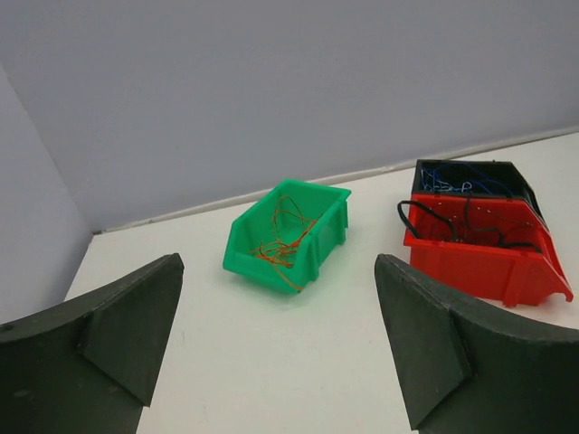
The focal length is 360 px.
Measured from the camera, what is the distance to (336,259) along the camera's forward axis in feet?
1.65

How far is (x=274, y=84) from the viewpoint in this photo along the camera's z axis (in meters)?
0.64

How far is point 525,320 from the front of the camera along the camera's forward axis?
7.9cm

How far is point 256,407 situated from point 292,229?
0.978 ft

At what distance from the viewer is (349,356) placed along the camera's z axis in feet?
1.22

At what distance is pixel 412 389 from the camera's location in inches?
4.18

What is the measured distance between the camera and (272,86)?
640mm

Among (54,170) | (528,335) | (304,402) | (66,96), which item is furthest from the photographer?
(54,170)

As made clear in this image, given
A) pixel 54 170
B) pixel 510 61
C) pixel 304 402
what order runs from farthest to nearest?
pixel 510 61, pixel 54 170, pixel 304 402

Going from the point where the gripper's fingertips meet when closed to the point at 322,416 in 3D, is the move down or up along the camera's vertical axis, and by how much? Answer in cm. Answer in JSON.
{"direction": "down", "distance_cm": 16.3}

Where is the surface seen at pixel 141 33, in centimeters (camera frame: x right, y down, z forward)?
(-23.7, -29.7, 55.3)

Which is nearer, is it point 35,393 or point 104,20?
point 35,393

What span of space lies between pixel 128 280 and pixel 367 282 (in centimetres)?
38.4

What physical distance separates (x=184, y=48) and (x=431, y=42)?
447 millimetres

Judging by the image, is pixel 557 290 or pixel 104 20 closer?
pixel 557 290

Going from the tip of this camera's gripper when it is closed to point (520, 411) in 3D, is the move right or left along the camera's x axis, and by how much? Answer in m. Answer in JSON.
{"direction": "right", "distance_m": 0.045}

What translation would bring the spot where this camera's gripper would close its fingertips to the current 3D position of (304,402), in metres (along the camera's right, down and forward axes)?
(0.018, 0.157, 0.188)

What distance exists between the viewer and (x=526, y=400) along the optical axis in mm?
58

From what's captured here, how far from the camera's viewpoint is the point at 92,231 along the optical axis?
28.01 inches

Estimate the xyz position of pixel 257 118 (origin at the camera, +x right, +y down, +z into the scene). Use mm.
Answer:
(-65, -195, 668)

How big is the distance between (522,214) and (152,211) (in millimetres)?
643

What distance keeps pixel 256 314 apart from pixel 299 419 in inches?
5.54

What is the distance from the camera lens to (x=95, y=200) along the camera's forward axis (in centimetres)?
68.4

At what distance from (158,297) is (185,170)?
60.6 centimetres

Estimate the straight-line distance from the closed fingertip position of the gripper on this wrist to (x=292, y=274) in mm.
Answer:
304

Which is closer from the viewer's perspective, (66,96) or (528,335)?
(528,335)

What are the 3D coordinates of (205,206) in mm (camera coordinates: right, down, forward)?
(-161, -29, 661)
